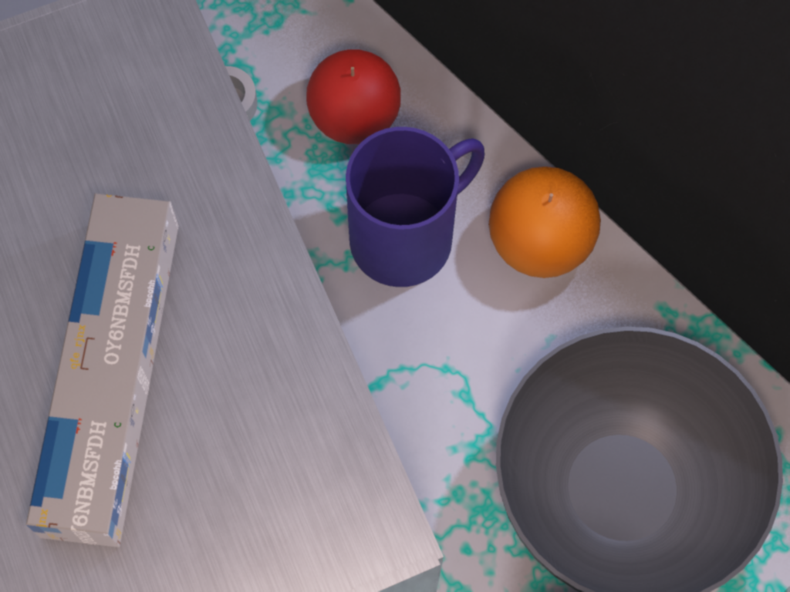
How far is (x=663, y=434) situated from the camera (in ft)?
3.495

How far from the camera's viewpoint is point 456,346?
109.6cm

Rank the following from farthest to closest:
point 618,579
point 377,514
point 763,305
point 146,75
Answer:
point 763,305, point 618,579, point 146,75, point 377,514

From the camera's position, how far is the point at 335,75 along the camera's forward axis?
1.103 m

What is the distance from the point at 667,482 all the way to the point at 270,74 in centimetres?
45.4

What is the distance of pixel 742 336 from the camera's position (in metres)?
1.398

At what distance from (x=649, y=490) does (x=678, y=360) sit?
9.9cm

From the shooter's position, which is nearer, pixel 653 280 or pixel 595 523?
pixel 595 523

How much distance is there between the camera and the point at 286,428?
83.0 cm

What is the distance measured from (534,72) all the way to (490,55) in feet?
0.221

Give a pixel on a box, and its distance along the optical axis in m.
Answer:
(104, 372), 0.802 m

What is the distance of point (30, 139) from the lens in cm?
89.5

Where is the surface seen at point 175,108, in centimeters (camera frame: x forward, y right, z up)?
(90.3, -13.7, 11.7)

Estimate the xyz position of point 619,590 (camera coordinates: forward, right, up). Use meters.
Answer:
(0.996, 0.155, -0.203)

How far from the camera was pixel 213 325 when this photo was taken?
0.852 metres

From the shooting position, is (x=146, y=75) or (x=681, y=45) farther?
(x=681, y=45)

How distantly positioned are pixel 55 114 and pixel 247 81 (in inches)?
10.91

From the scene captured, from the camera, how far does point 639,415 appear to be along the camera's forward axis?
1069 mm
